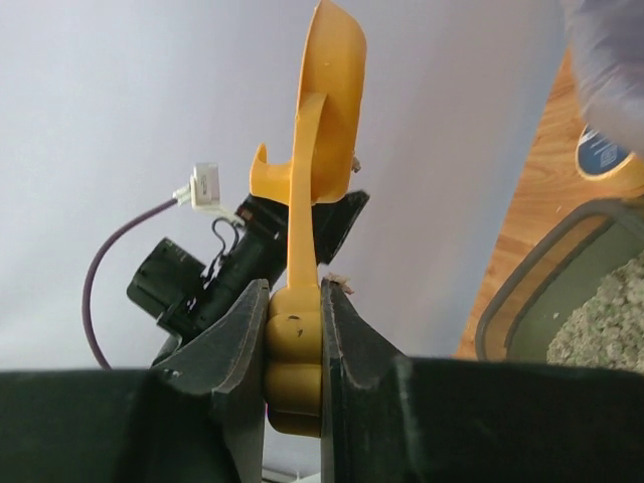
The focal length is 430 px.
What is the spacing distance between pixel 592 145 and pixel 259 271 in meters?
0.409

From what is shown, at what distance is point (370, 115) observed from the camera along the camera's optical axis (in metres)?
0.756

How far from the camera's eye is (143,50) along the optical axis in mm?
688

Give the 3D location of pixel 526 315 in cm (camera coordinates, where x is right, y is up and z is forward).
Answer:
(22.9, -8.3, 49.9)

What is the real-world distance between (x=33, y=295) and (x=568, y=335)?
2.699 ft

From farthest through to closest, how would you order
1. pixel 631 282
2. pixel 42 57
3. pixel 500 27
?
pixel 500 27 > pixel 42 57 > pixel 631 282

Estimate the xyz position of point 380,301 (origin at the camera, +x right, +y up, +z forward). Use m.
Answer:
(0.106, -0.109, 0.803)

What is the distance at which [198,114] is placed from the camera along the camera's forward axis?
719 mm

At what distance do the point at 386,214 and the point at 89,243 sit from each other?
0.527 metres

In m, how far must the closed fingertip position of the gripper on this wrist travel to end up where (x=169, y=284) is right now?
0.300

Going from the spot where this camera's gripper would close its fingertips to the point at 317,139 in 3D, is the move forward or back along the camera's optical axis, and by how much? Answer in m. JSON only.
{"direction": "forward", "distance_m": 0.053}

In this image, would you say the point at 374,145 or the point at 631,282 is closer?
the point at 631,282

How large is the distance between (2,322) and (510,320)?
83.2 cm

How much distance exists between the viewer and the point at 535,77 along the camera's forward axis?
0.771m

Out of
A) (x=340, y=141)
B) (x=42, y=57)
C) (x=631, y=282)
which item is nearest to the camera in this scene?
(x=340, y=141)

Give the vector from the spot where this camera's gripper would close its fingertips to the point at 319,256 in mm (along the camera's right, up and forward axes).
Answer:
(8, 2, 275)

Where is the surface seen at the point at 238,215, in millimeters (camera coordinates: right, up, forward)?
(-83, 26, 426)

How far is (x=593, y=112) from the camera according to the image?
14.2 cm

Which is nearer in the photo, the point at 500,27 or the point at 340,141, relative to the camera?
the point at 340,141

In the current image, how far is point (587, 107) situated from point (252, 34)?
2.227ft

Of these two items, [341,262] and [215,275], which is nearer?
[215,275]

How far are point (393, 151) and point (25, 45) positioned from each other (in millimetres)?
633

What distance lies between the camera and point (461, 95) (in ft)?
2.511

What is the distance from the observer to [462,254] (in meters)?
0.802

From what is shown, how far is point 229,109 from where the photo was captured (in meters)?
0.725

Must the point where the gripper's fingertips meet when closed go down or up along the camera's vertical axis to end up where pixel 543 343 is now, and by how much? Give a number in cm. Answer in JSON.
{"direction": "down", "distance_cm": 9.9}

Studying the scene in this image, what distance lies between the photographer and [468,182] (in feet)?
2.580
